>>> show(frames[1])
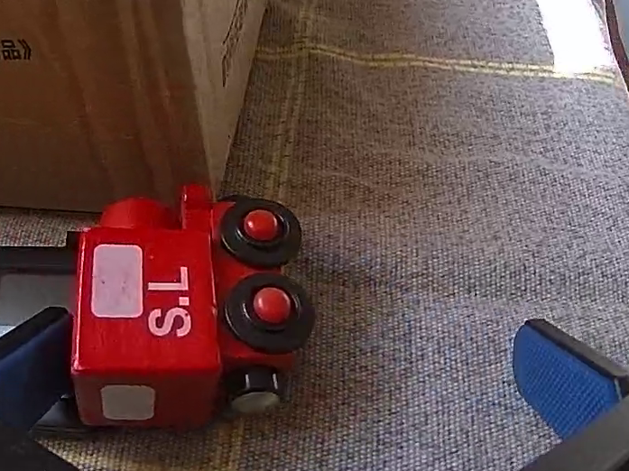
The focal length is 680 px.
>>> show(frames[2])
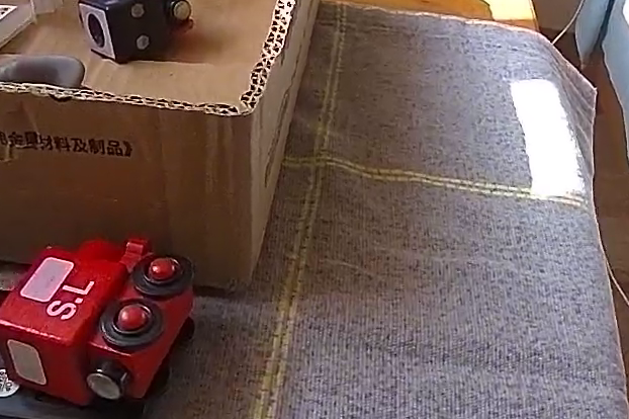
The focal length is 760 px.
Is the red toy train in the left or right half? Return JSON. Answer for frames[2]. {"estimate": "left"}
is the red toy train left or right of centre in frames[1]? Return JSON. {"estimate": "left"}
